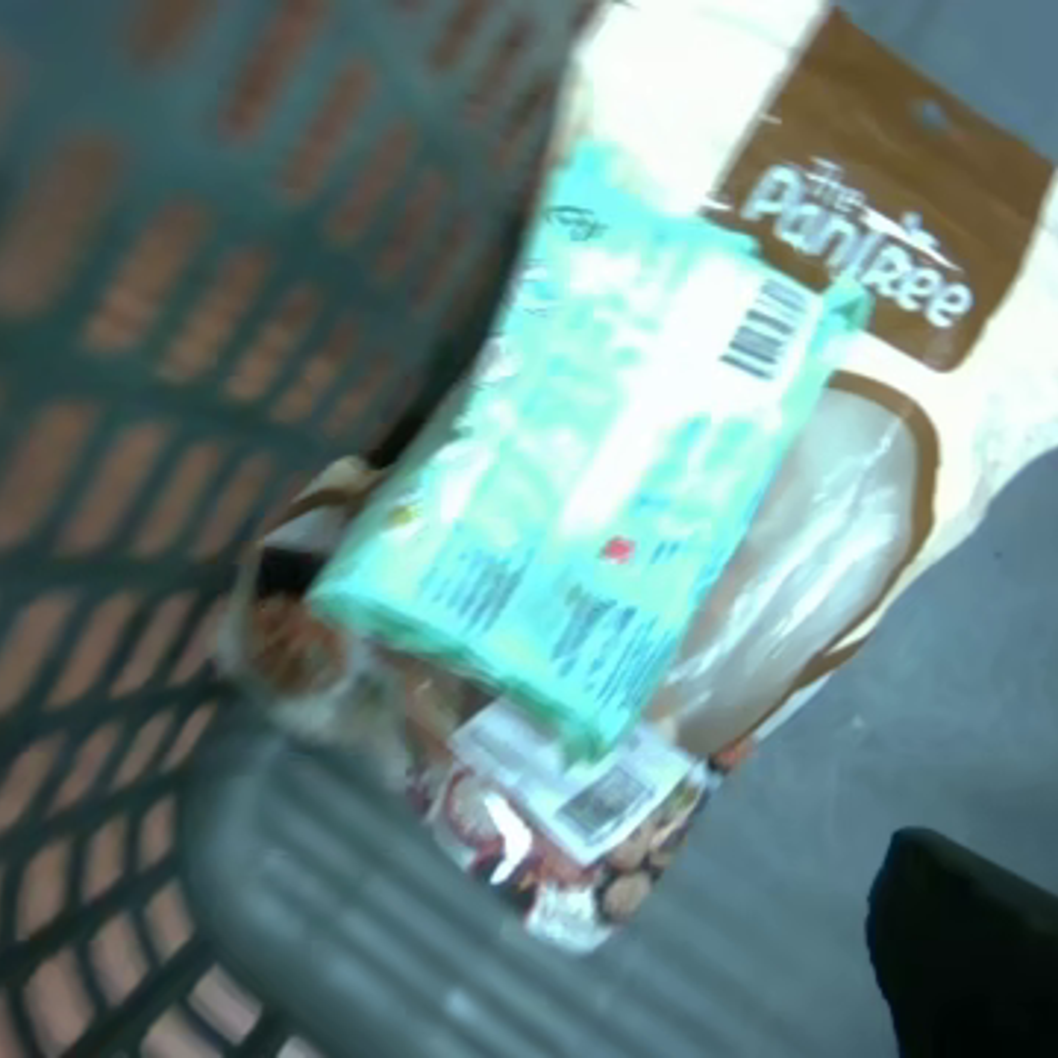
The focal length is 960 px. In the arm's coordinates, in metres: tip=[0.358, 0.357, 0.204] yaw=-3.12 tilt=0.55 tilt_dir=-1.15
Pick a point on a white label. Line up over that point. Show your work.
White label: at (592, 797)
Where the gripper would land: (526, 712)
Gap right in the image ≈ 0.011 m
Gap up in the image ≈ -0.025 m
Image right, in the arm's axes = (cos(yaw), sin(yaw)) = (cos(-3.12), sin(-3.12)) = (-1.000, -0.022)
Image up, in the arm's axes = (-sin(yaw), cos(yaw)) = (0.022, -1.000)
Move = gap right × image right + gap up × image up = 0.011 × (-1.000, -0.022) + (-0.025) × (0.022, -1.000) = (-0.012, 0.025) m
New position = tip + move = (0.358, 0.357) + (-0.012, 0.025) = (0.346, 0.382) m
Length of the move = √((-0.012)² + 0.025²) = 0.028 m
Lined up before moving (within 0.02 m)? 0.028 ≥ 0.02, so no
